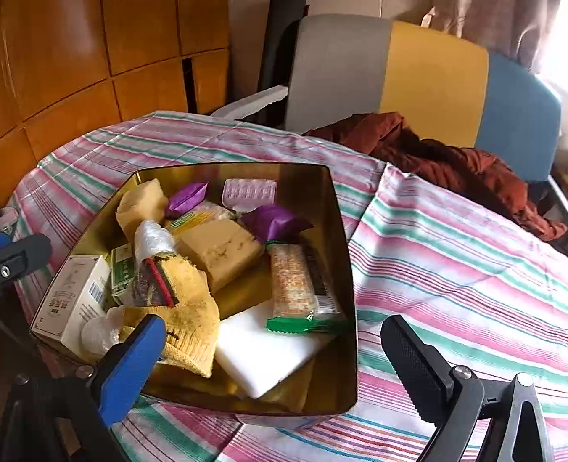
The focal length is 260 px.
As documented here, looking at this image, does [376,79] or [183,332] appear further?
[376,79]

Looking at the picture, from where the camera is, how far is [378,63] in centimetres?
75.4

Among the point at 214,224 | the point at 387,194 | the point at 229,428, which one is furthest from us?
the point at 387,194

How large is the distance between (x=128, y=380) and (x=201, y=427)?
12.6 cm

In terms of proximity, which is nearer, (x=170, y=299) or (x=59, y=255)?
(x=170, y=299)

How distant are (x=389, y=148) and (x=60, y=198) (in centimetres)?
71.8

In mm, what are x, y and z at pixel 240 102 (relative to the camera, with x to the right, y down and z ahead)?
(-140, -430, 782)

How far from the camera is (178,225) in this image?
279 mm

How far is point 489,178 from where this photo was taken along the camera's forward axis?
43.6cm

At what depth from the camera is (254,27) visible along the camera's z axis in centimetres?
106.3

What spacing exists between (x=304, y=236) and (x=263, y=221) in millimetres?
55

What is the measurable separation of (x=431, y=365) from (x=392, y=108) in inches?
37.45

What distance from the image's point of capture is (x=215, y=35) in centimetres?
104.4

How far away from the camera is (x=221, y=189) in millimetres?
345

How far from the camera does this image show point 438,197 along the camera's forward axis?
37.7 cm

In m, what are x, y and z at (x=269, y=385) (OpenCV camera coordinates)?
(-0.008, 0.094, 0.138)

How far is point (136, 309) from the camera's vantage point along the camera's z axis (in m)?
0.132

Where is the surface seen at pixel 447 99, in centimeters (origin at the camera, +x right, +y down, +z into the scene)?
(57.3, -46.4, 68.6)

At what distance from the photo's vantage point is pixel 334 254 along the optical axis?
0.253 m

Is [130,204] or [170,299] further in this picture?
[130,204]

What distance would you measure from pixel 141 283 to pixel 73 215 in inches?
13.50

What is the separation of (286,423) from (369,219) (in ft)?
0.856

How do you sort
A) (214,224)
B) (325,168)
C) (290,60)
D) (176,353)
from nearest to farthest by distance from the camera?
(176,353)
(214,224)
(325,168)
(290,60)
